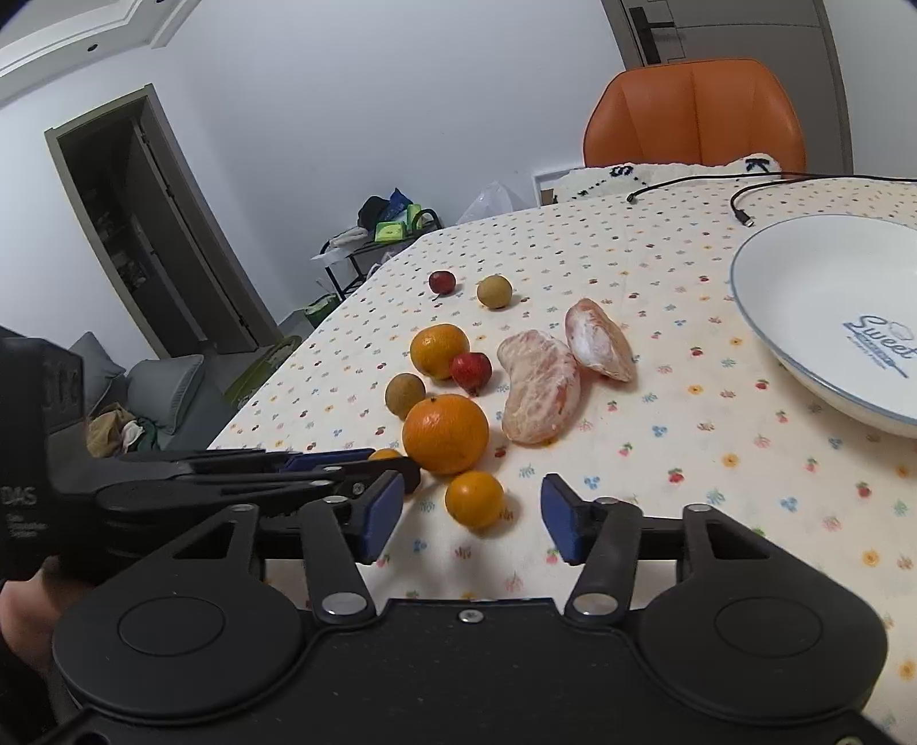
open gripper how much for the small red fruit at 469,368?
Answer: 2.4 centimeters.
Depth estimate for the small red fruit at 469,368, please.
1) 17.3 centimeters
2) 25.1 centimeters
Answer: 2) 25.1 centimeters
